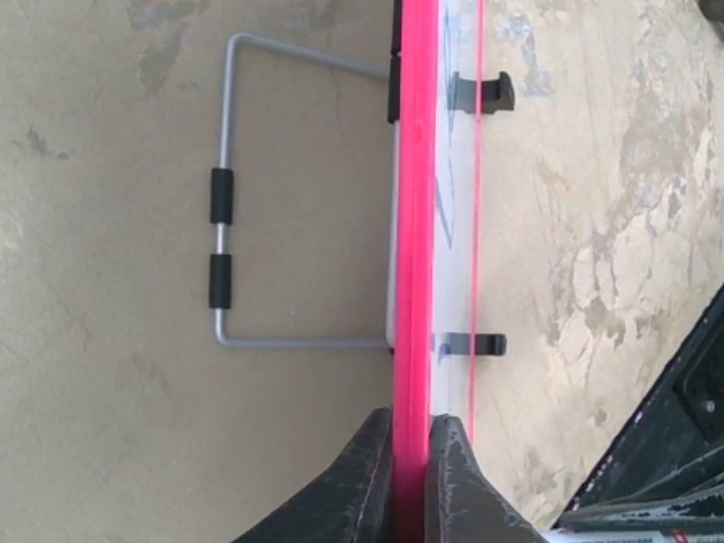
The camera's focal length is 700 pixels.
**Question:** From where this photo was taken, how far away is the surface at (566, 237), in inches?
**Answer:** Roughly 18.7 in from the viewpoint.

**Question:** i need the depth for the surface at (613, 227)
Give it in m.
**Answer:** Depth: 0.500 m.

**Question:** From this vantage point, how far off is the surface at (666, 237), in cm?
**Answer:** It's about 53.2 cm away.

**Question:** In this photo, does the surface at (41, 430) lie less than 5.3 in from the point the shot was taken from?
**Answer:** no

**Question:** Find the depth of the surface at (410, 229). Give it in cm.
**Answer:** Close to 11.2 cm.

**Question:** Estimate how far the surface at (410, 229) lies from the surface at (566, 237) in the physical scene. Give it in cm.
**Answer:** Straight line: 38.6 cm.

